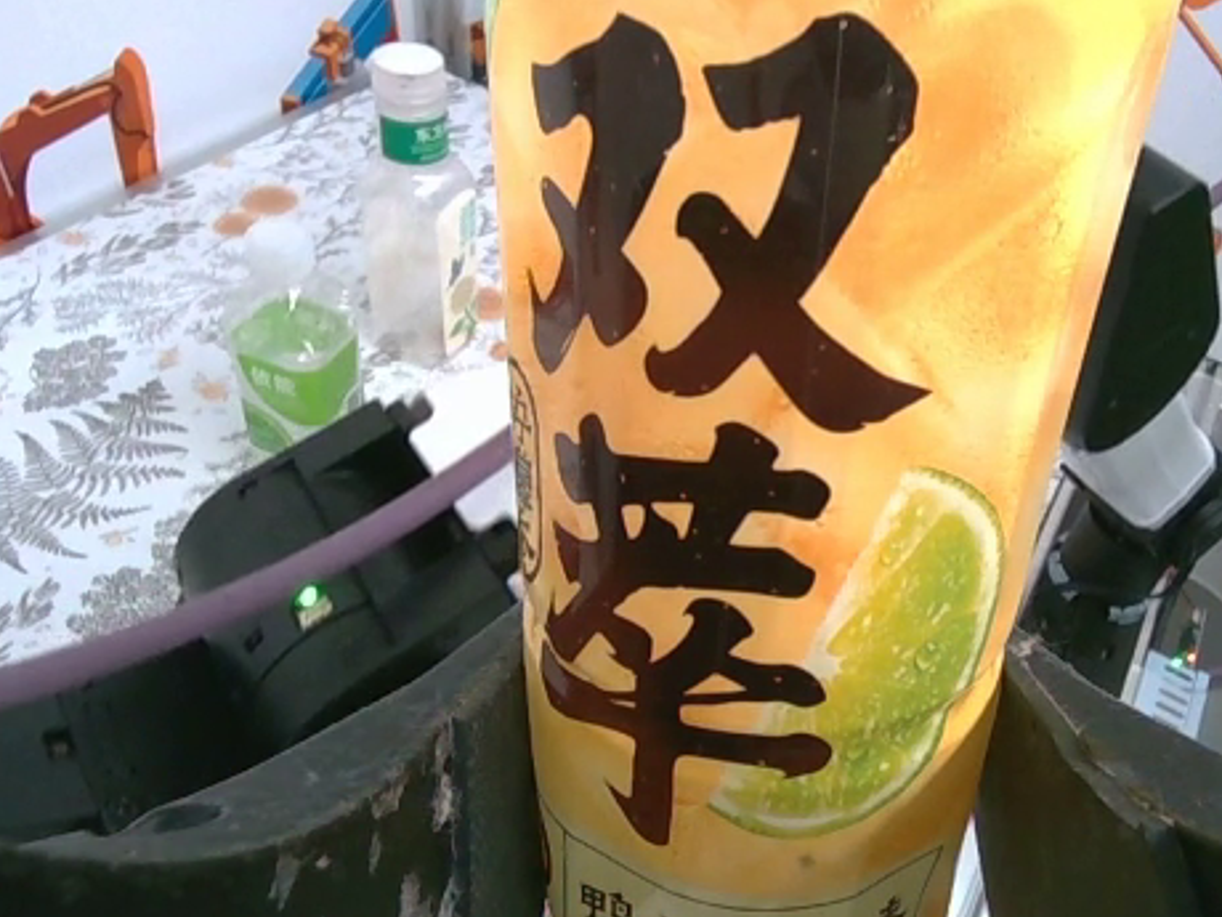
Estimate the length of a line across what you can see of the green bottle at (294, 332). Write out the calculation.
Actual span ≈ 6.6 cm
Opposite edges: (228, 342), (354, 323)
Span in the image = √((354 - 228)² + (342 - 323)²) = 127 px
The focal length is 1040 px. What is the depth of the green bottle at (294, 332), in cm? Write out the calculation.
Depth = focal length × actual span / span in the image = 1040 × 6.6 / 127 = 54.0 cm
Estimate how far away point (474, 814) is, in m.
0.102
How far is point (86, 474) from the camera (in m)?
0.598
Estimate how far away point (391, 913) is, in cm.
8.2
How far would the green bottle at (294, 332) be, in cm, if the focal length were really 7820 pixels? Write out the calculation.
Depth = focal length × actual span / span in the image = 7820 × 6.6 / 127 = 406.4 cm
